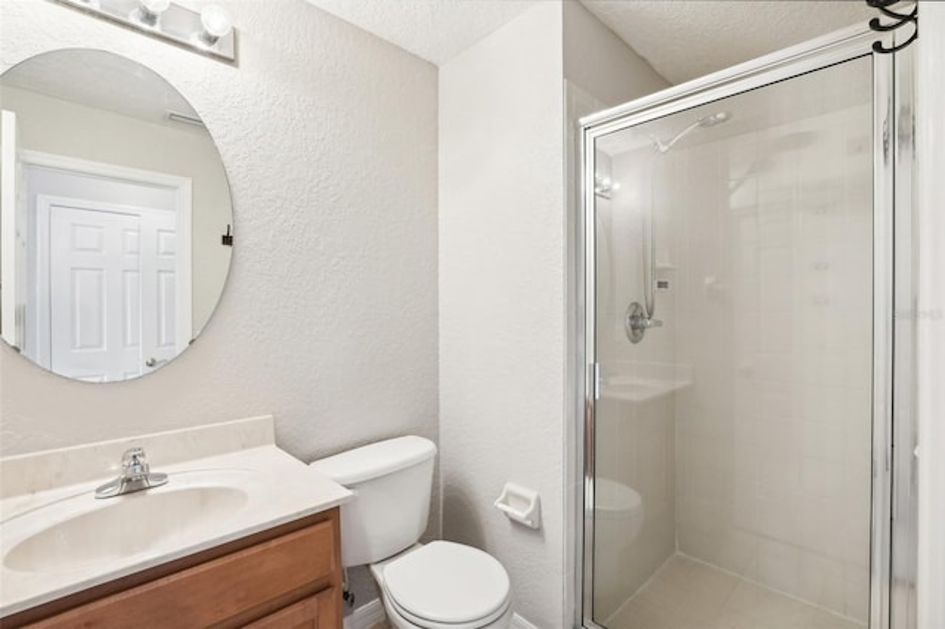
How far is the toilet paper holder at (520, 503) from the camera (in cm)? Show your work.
Edges: (494, 502), (541, 522)
True span: about 19.1 cm
Apparent span = sqrt((541 - 494)^2 + (522 - 502)^2) = 51 px
Focal length: about 460 px
Distance from the camera = focal length * true span / apparent span = 460 * 19.1 / 51 = 172.3 cm
